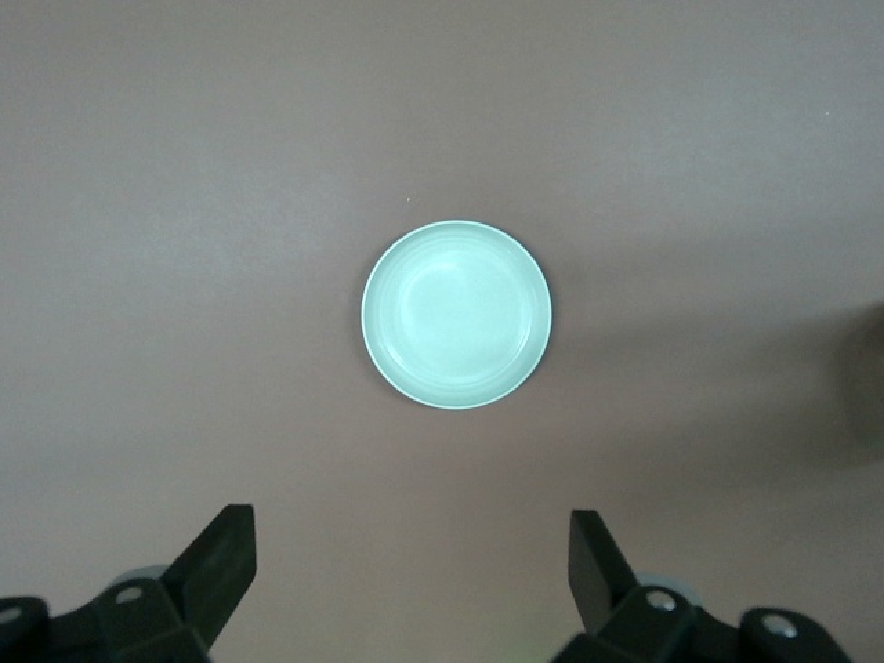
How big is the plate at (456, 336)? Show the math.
Real size ≈ 18.7 cm
Edge pixels: (456, 220), (456, 408)
Size in the image = 408 - 220 = 188 px
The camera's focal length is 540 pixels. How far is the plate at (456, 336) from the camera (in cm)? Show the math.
Distance from the camera = focal length · real size / size in the image = 540 · 18.7 / 188 = 53.7 cm
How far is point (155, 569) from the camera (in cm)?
56.5
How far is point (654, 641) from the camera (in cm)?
8.4
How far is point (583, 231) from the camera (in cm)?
52.7
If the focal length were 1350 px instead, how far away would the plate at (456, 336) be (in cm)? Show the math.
Distance from the camera = focal length · real size / size in the image = 1350 · 18.7 / 188 = 134.3 cm
